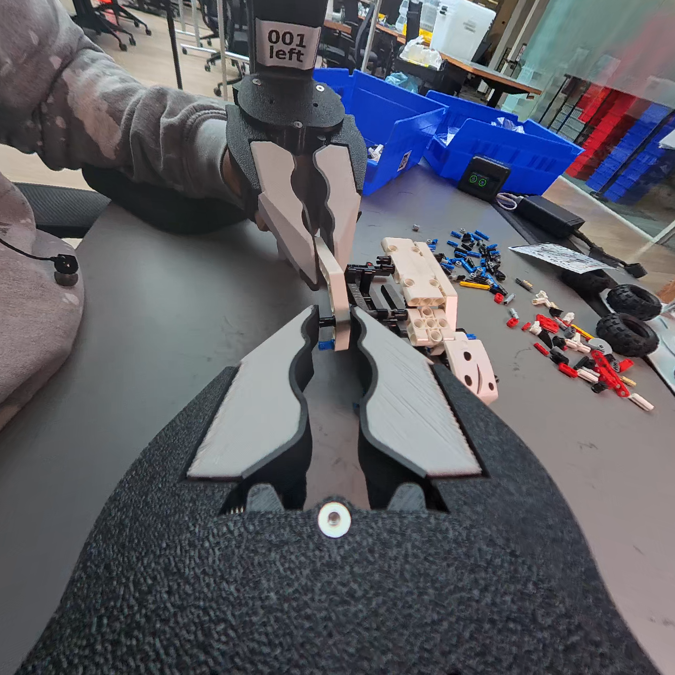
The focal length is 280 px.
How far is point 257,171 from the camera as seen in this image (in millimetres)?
172

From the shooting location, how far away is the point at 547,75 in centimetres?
427.9

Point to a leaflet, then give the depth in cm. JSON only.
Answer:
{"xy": [559, 257], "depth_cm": 40.6}

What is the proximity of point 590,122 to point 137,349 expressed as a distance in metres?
5.882

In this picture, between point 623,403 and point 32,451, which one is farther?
point 623,403

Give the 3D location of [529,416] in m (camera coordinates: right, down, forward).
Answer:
(0.160, 0.066, 0.236)

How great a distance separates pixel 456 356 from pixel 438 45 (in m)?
4.829

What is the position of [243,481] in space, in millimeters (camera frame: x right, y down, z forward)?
(-21, 32, 62)

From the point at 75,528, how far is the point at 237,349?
125 millimetres

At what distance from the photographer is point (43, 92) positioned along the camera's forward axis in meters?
0.242

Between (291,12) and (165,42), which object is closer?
(291,12)

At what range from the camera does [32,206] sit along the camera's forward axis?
13.55 inches

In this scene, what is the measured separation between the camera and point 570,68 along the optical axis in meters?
3.974

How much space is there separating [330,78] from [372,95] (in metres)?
0.099

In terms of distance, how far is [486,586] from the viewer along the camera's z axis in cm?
4.4

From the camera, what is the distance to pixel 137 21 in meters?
3.398

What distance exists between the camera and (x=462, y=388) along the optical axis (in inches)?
3.39

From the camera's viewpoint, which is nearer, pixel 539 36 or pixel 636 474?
pixel 636 474
